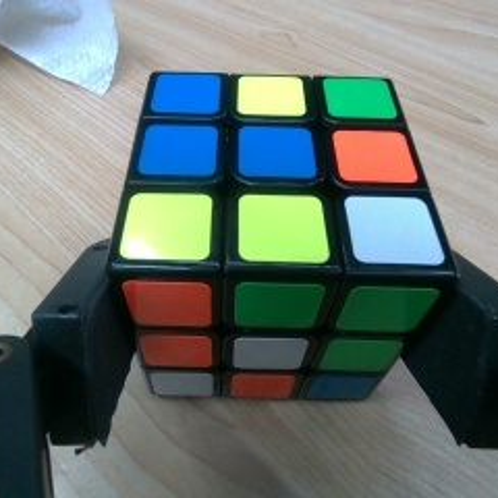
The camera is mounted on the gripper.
the single scrambled cube located at (279,237) est. width: 2.1 inches
